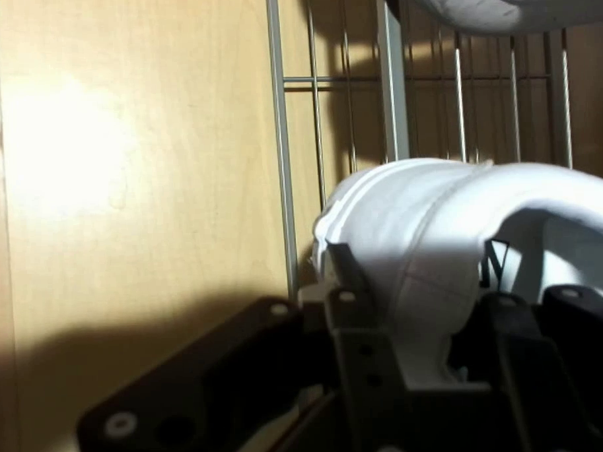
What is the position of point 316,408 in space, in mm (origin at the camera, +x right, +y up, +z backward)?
(3, -35, -92)

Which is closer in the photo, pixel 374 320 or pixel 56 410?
pixel 374 320

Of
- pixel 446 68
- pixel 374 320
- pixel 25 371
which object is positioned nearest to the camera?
pixel 374 320

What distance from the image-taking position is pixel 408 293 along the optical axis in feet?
0.419

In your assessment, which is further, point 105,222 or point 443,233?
point 105,222

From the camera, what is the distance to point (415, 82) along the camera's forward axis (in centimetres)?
48.1

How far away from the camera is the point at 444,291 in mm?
123

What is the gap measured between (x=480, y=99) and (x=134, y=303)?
39.1 centimetres

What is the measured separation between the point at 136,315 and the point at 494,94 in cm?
41.1

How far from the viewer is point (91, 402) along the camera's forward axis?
15.55 inches

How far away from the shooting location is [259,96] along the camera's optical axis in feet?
1.437

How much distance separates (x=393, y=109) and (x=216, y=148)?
9.12 inches

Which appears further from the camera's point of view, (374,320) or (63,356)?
(63,356)

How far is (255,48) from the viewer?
43.6cm

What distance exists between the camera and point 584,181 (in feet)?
0.447

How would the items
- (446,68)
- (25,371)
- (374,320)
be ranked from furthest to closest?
1. (446,68)
2. (25,371)
3. (374,320)

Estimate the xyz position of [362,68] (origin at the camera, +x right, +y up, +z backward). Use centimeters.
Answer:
(5.8, 15.0, -46.5)

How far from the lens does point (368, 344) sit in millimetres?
100

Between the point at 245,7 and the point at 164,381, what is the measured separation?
40.9 centimetres

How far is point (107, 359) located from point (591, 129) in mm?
533

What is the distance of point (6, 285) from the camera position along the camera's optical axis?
378 millimetres

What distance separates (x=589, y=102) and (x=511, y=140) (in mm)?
97

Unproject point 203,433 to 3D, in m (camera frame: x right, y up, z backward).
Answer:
(-0.017, -0.037, -0.085)
